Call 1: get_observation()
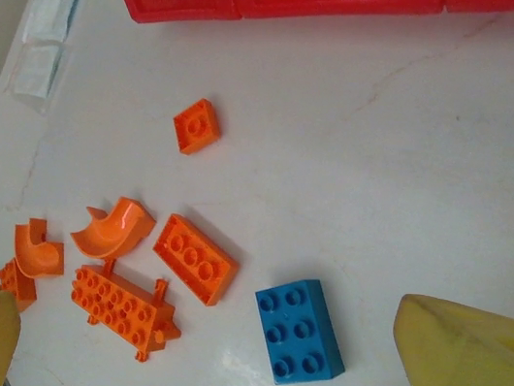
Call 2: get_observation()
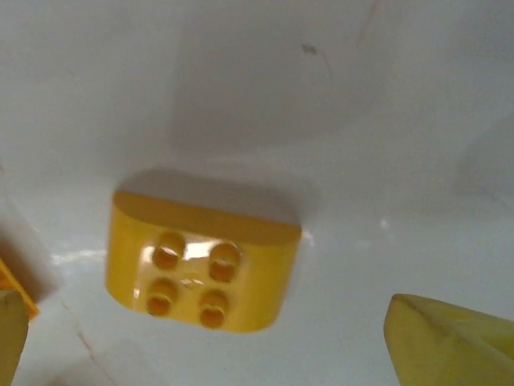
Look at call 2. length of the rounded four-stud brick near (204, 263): 2 in
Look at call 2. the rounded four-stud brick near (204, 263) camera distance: 4 in
